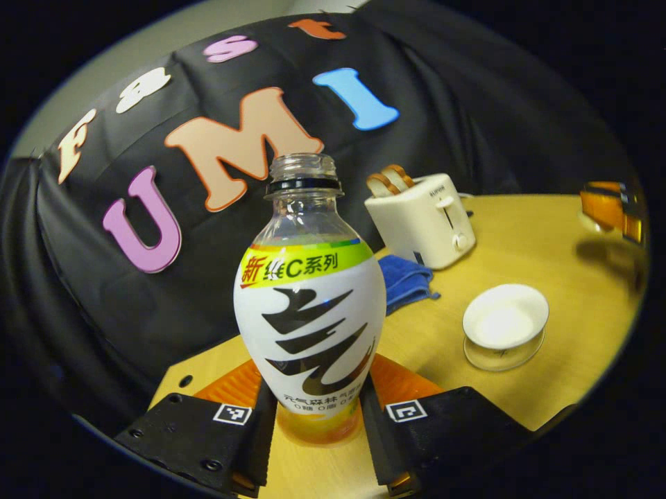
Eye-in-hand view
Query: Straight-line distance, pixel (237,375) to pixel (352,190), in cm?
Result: 64.5 centimeters
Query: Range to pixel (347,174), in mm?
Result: 644 millimeters
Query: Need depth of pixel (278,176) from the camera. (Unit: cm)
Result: 7.9 centimeters
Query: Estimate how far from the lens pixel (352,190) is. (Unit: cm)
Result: 66.0 centimeters
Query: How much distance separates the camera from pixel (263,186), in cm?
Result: 57.5 centimeters
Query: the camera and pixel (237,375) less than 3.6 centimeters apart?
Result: nope
